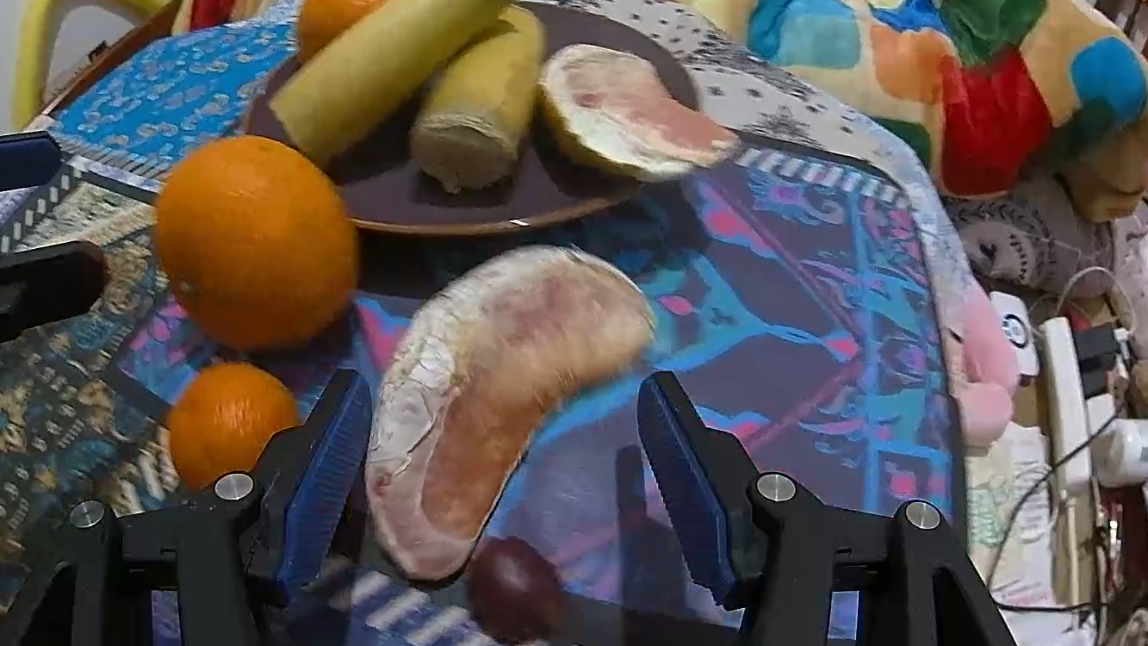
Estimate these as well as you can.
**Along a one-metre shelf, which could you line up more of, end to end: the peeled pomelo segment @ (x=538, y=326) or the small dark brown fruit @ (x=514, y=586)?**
the small dark brown fruit

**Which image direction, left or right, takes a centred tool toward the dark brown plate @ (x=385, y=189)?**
left

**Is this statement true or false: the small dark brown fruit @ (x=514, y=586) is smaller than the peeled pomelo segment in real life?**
true

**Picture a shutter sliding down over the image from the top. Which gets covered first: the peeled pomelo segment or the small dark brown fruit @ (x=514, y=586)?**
the peeled pomelo segment

